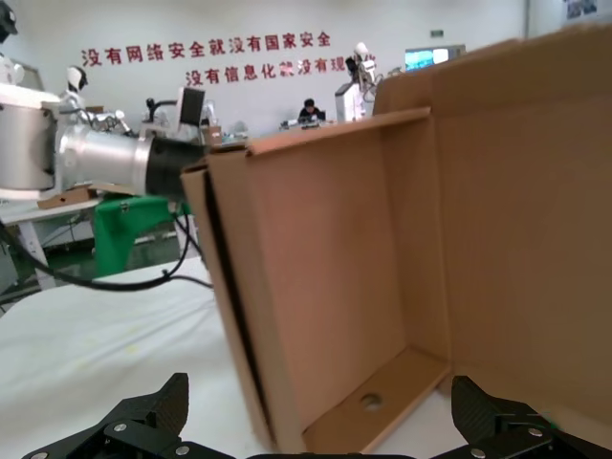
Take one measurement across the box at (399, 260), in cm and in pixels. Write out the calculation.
Real span ≈ 28.7 cm
Edge pixels: (396, 79), (403, 416)
Apparent span = sqrt((403 - 396)^2 + (416 - 79)^2) = 337 px
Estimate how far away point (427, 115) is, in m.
0.295
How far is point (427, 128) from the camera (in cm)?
30.1
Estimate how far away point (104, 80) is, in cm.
526.8
